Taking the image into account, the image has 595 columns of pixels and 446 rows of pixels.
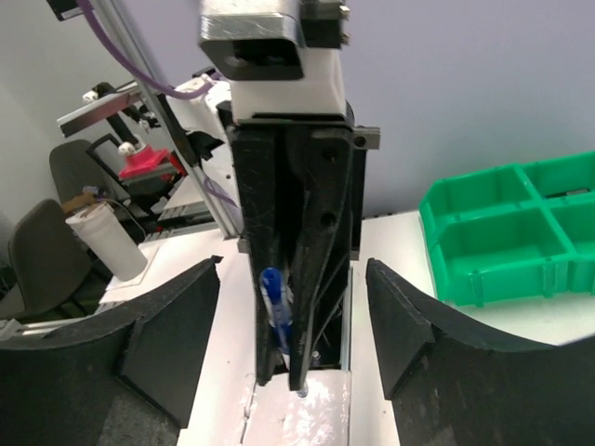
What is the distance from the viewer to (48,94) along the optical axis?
2.19m

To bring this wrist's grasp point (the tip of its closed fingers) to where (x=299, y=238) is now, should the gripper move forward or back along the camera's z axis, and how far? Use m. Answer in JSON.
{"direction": "forward", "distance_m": 0.035}

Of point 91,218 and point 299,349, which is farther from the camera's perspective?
point 91,218

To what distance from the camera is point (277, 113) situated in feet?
0.60

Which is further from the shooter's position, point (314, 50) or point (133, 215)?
point (133, 215)

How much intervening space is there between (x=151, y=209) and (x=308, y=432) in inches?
62.41

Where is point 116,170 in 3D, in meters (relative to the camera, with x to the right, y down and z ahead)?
(-0.983, -0.260, 1.885)

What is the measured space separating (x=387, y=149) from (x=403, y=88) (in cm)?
12.1

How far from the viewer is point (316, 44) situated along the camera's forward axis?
15.9 centimetres

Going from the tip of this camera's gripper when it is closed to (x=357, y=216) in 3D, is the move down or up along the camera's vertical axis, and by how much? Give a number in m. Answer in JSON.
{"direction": "up", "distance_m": 0.021}

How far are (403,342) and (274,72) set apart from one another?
130 mm

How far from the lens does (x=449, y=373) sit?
0.208ft

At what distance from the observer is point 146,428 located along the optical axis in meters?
0.08

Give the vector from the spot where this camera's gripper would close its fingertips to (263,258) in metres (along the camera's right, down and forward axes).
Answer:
(-0.015, 0.000, 0.033)

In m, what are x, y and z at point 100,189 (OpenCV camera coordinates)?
(-1.397, -0.214, 2.471)

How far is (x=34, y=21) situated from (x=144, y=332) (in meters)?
2.60

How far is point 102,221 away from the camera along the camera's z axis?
78.6cm

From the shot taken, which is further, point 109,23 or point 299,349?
point 109,23

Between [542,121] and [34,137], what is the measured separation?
2.76m

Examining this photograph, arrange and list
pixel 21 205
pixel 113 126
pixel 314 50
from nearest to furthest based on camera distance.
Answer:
pixel 314 50, pixel 113 126, pixel 21 205

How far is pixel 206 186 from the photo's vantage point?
0.80 meters

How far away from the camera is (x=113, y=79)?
209.8 centimetres

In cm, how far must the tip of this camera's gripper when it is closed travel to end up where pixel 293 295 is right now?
3.6

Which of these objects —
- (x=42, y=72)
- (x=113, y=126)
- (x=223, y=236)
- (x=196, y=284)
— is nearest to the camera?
(x=196, y=284)

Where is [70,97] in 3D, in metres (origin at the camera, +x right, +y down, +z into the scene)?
(-1.429, -0.749, 2.189)

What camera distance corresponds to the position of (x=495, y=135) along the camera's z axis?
67.9cm

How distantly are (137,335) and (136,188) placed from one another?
6.093ft
